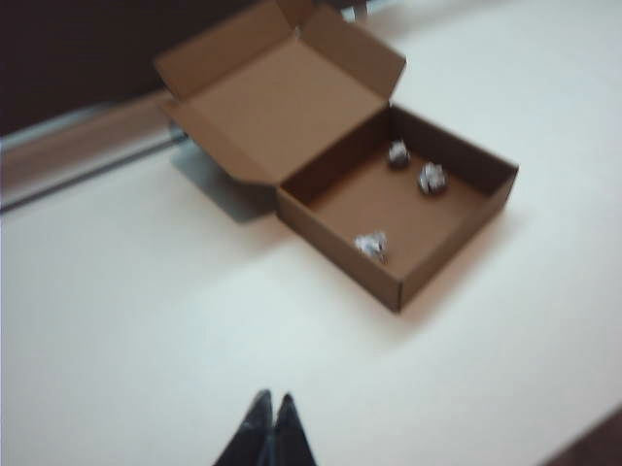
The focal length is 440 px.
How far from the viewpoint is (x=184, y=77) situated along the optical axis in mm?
575

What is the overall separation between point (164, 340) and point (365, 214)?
0.893 feet

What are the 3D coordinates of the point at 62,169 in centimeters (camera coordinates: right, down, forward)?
(-36.9, -9.3, 63.8)

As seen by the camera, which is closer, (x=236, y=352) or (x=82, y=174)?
(x=236, y=352)

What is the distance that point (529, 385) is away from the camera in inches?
16.15

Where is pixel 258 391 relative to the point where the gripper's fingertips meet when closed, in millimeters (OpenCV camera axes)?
(-50, 115, 332)

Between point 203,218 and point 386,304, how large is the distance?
25.8 cm

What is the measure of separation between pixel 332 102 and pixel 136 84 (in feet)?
1.12

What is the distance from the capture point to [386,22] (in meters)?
0.80

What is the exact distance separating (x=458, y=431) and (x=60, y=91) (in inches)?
27.18

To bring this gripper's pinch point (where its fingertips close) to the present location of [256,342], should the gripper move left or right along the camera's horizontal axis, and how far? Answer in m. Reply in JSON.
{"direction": "left", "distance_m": 0.056}

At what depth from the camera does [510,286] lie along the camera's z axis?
474mm

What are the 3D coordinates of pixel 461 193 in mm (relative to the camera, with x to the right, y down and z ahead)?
(178, -51, 554)

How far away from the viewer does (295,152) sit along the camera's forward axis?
534 mm

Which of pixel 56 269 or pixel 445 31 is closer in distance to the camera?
pixel 56 269

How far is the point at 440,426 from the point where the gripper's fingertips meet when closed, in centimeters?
34.9

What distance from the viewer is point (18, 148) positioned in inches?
26.55

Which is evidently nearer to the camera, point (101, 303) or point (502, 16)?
point (101, 303)

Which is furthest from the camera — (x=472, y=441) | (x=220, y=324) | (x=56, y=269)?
(x=56, y=269)

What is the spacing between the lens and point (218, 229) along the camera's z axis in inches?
21.78

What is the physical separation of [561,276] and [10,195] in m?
0.71

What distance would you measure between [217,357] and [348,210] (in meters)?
0.23

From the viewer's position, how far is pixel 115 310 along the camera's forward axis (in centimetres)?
49.5

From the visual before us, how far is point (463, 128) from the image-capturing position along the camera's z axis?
2.051 ft

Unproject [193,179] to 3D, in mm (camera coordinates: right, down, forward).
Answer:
(-173, -76, 608)

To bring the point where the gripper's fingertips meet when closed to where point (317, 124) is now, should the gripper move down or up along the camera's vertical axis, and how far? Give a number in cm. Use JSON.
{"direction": "up", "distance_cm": 17.7}

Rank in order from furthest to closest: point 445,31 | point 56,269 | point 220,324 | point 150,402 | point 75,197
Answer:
point 445,31, point 75,197, point 56,269, point 220,324, point 150,402
